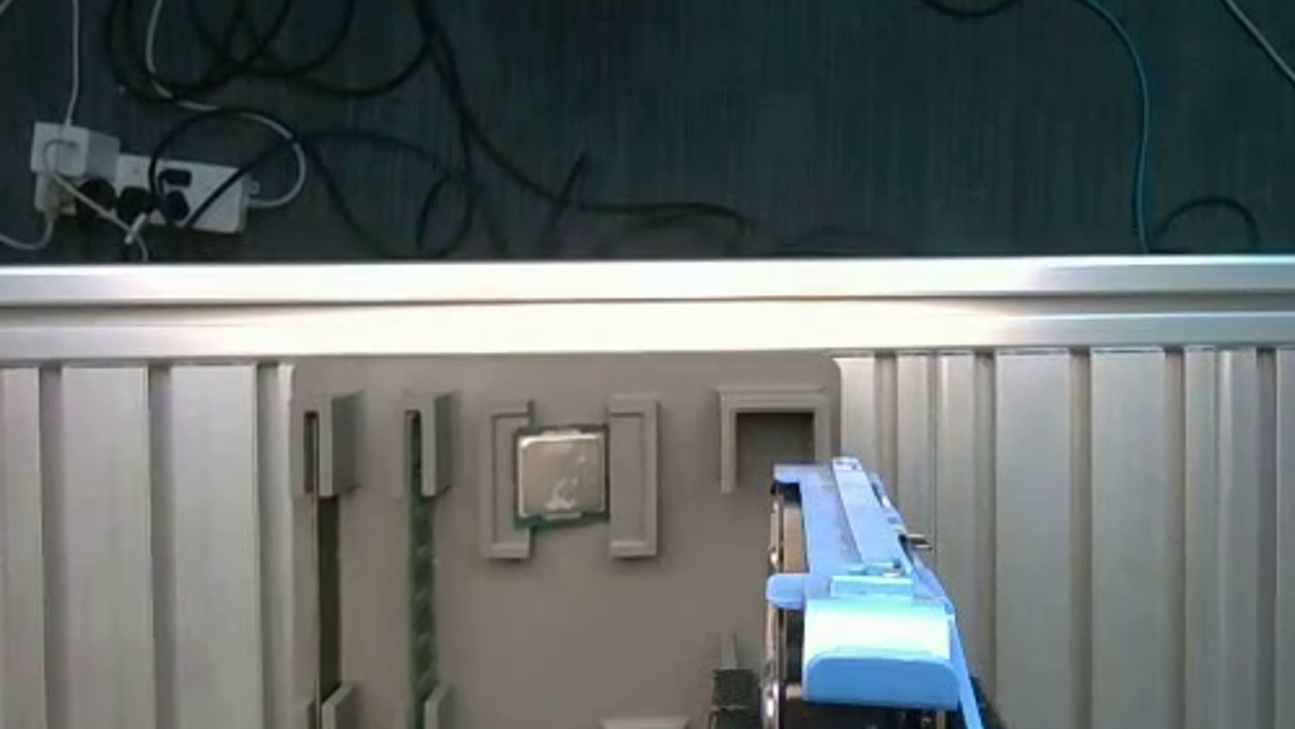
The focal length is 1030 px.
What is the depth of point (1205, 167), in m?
1.281
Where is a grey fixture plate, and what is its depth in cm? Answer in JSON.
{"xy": [673, 592], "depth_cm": 39.5}
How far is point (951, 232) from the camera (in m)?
1.258
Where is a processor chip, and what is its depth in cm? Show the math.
Position in the image: (561, 476)
Opposite edges: (561, 426), (561, 522)
Size in the image = 522 - 426 = 96 px
True size ≈ 3.6 cm
Depth = focal length * true size / size in the image = 1030 * 3.6 / 96 = 38.6 cm
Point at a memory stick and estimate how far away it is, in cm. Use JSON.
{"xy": [416, 579], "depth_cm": 37.7}
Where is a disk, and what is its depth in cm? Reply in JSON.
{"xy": [865, 709], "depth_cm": 12.1}
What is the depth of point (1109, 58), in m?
1.272
